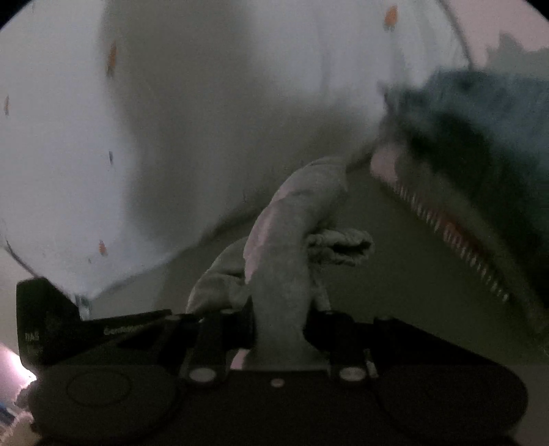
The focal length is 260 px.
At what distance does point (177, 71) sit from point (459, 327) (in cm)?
52.8

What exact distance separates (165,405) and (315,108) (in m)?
0.42

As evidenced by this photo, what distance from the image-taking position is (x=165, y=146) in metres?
0.43

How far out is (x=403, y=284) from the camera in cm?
27.4

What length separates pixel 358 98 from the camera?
1.163 feet

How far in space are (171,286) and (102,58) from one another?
0.56 m

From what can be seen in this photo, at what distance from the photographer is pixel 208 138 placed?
418mm

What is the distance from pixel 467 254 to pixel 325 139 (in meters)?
0.29

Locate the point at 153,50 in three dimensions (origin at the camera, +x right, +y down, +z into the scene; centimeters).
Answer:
(-21.8, -31.4, 30.7)

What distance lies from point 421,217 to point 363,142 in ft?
0.56

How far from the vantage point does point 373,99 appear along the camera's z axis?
0.35m

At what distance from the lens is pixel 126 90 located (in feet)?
1.16

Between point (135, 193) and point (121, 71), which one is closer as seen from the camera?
point (121, 71)

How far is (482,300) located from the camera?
0.656ft

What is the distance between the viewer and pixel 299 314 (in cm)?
9.6

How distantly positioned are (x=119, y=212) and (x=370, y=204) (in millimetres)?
567

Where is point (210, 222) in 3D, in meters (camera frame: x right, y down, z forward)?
(-0.155, -0.029, 0.545)

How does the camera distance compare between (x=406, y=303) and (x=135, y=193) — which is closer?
(x=406, y=303)

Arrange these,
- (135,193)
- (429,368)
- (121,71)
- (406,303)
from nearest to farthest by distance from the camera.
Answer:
(429,368) < (406,303) < (121,71) < (135,193)

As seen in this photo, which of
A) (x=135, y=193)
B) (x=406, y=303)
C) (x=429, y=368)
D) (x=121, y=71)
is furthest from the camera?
(x=135, y=193)

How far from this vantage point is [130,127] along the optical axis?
1.323 feet

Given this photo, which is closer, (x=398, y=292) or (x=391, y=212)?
(x=398, y=292)

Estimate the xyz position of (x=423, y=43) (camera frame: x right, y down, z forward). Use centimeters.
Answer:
(22.7, -30.8, 27.2)
